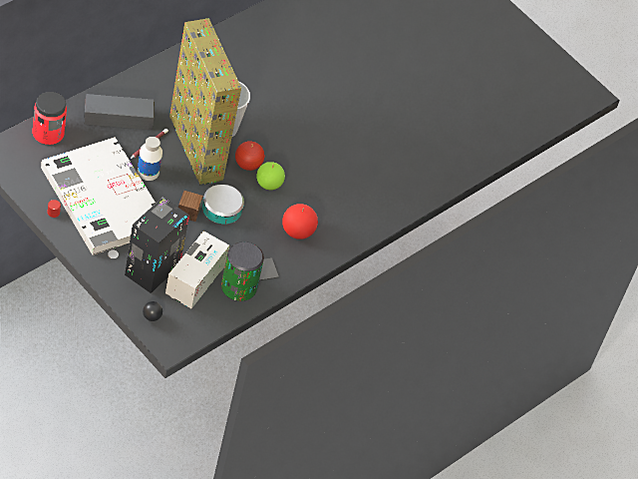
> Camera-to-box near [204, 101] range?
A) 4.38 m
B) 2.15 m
A)
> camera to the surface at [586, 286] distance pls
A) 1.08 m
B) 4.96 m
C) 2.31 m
B)
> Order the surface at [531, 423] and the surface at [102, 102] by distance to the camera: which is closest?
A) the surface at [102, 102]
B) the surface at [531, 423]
A)
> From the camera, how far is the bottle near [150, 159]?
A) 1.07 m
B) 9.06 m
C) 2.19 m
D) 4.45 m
D)
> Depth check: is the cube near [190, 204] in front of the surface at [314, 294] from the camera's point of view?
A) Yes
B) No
A)
